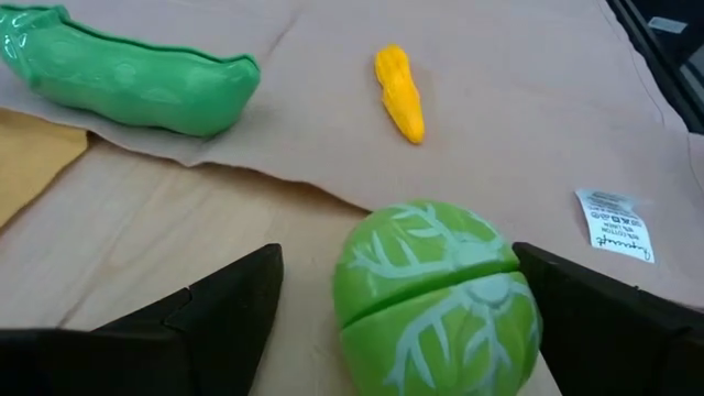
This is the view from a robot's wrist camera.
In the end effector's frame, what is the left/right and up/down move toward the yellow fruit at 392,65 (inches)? right by 0.3 in; up by 2.3 in
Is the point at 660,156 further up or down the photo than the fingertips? up
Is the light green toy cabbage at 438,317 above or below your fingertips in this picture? below
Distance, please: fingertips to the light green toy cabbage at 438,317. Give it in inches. 1.7 in
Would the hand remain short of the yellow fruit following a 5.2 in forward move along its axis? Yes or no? no
